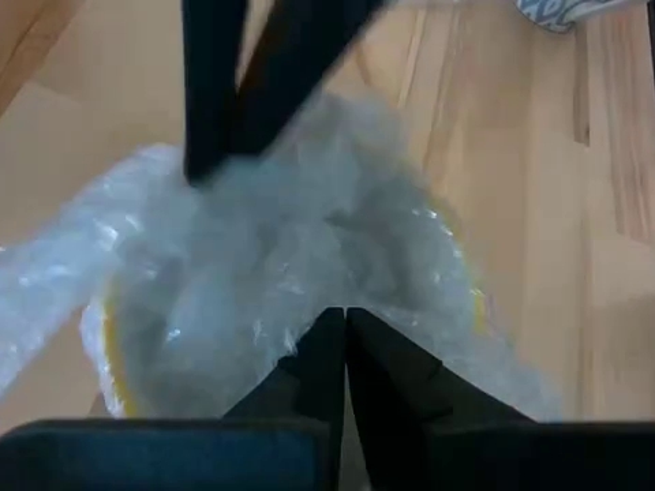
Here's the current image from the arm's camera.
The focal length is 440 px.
In camera coordinates, point (21,338) has a depth of seventeen centimetres.
The actual distance between point (395,63) and point (15,74) is close to twenty-two centimetres.
In this photo, of point (566,248) and point (15,74), the one closer to the camera is point (15,74).
The straight-line distance between point (557,143) and point (566,248) is eight centimetres.
Measured in 3D, the distance from point (629,145) to point (21,338) is thirty-nine centimetres.
